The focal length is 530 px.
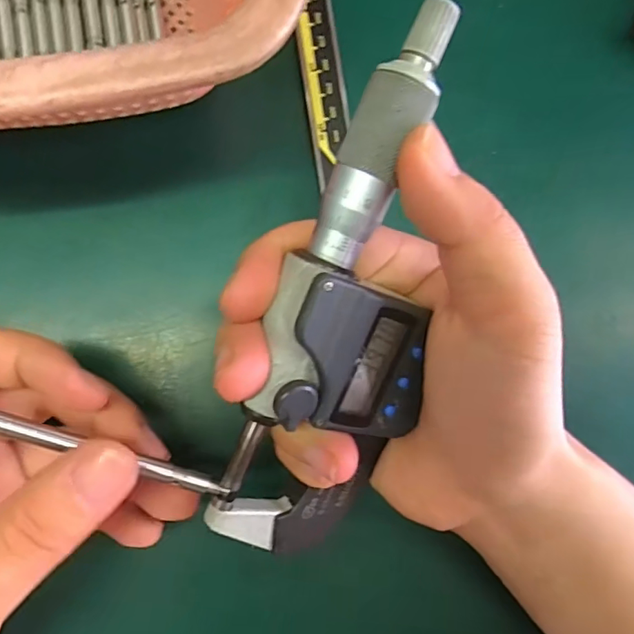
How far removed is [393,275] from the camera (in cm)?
15.8

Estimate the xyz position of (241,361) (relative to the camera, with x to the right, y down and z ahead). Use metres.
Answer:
(-0.019, 0.011, 0.135)

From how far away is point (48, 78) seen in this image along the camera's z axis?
5.35 inches

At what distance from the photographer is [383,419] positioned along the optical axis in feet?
0.510

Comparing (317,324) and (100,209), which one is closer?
(317,324)

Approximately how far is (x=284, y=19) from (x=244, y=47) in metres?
0.014

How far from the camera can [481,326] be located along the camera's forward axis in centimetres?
13.3

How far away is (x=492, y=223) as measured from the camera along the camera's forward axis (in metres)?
0.125

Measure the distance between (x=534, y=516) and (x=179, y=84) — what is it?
6.11 inches

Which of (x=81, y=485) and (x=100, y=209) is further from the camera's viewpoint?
(x=100, y=209)

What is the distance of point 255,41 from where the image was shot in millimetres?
146

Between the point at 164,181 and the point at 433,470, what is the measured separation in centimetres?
15.0

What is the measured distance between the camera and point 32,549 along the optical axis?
0.409 ft

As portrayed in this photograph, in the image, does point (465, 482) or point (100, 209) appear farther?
point (100, 209)

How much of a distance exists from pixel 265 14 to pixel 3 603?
0.163m

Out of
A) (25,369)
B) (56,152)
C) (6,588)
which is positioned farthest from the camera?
(56,152)

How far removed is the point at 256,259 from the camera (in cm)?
13.8

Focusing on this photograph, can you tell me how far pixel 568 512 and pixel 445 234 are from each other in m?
0.088

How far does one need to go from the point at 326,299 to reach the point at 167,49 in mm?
79

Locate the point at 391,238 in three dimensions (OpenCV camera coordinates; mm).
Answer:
(23, -24, 160)

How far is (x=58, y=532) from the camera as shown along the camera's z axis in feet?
0.419

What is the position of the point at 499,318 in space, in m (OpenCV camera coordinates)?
(0.045, 0.000, 0.130)

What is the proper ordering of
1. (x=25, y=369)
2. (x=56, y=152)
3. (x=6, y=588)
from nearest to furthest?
1. (x=6, y=588)
2. (x=25, y=369)
3. (x=56, y=152)
